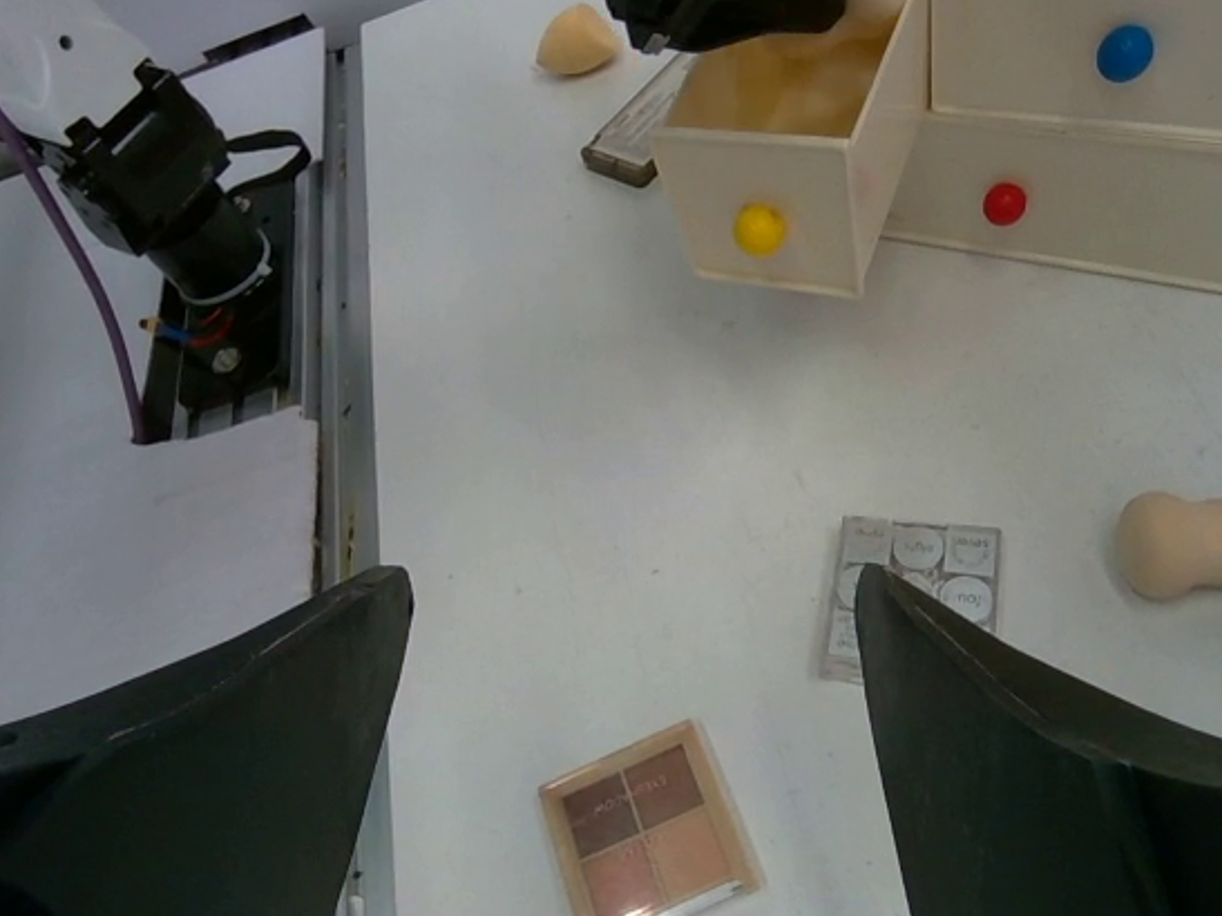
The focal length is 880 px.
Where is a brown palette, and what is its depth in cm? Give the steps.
Pixel: (651, 847)
Opposite edges: (564, 875), (729, 802)
Size in the image = √((729 − 564)² + (875 − 802)²) = 180 px
Actual size ≈ 6.9 cm
Distance = focal length × actual size ÷ size in the image = 880 × 6.9 ÷ 180 = 33.7 cm
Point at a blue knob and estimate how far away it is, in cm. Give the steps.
Pixel: (1127, 50)
Opposite edges: (1098, 53), (1153, 53)
Size in the image = 1153 − 1098 = 55 px
Actual size ≈ 1.9 cm
Distance = focal length × actual size ÷ size in the image = 880 × 1.9 ÷ 55 = 30.4 cm
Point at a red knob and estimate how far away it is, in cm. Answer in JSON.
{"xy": [1004, 206], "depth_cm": 40.4}
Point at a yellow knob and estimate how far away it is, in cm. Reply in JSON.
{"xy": [760, 233], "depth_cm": 32.3}
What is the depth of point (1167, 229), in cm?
38.4
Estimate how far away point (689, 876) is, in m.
0.322
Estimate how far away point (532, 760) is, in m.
0.364
